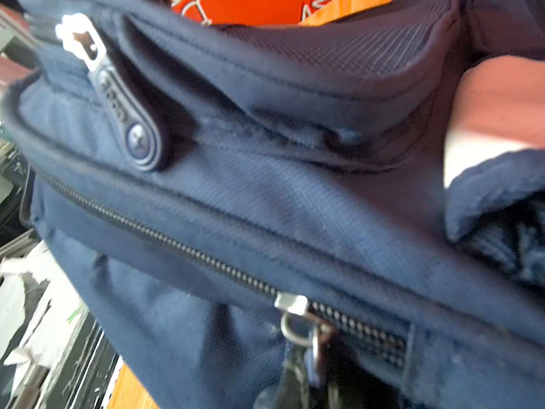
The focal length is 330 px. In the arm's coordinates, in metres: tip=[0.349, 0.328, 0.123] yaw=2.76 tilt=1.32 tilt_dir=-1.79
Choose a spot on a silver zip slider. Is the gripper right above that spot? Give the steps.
Silver zip slider: pixel (291, 306)
Where the gripper would land: (315, 355)
Error right in the image ~ 0.010 m, after correcting for the viewing angle (in raw pixels, the point is left of the landing spot)
Error up in the image ~ 0.001 m
Image right, in the arm's axes = (cos(yaw), sin(yaw)) = (cos(2.76), sin(2.76)) = (-0.928, 0.372)
Image up, in the arm's axes = (-sin(yaw), cos(yaw)) = (-0.372, -0.928)
Move = error right * image right + error up * image up = 0.010 * (-0.928, 0.372) + 0.001 * (-0.372, -0.928) = (-0.010, 0.003) m
New position = tip + move = (0.349, 0.328) + (-0.010, 0.003) = (0.339, 0.331) m
Length of the move = sqrt((-0.010)**2 + 0.003**2) = 0.010 m
Lined up (within 0.02 m)? 0.010 < 0.02, so yes
